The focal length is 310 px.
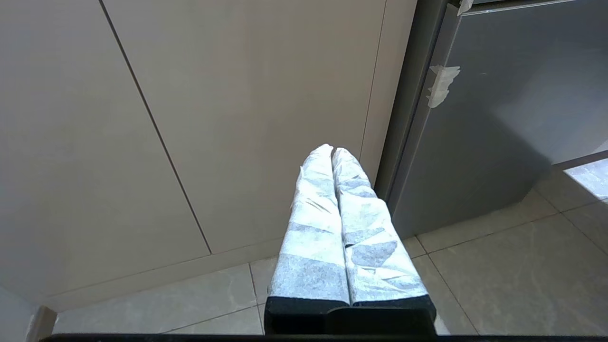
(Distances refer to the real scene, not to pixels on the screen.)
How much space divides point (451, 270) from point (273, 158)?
763 mm

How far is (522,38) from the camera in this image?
22.13 inches

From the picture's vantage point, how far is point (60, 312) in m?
0.92

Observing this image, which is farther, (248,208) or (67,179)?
(248,208)

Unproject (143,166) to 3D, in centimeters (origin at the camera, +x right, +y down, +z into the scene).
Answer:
(-31.1, -1.4, 60.9)

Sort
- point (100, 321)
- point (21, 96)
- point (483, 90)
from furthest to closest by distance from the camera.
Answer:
point (100, 321)
point (483, 90)
point (21, 96)

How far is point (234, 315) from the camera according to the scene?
923 mm

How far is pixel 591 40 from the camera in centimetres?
62.0

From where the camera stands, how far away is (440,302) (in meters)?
0.98

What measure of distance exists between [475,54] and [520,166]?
551 millimetres

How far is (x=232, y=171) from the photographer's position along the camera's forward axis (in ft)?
2.28

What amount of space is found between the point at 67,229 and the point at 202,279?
17.43 inches

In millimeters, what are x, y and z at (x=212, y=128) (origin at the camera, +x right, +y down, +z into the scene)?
(-172, -87, 596)

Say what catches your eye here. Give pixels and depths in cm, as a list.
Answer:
- beige cabinet (237, 95): 56.3 cm
- tiled floor (499, 285): 101.9 cm

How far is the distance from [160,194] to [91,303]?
0.51 meters

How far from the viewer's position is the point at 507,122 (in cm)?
74.1

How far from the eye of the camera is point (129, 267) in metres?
0.81

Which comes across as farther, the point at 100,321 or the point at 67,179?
the point at 100,321
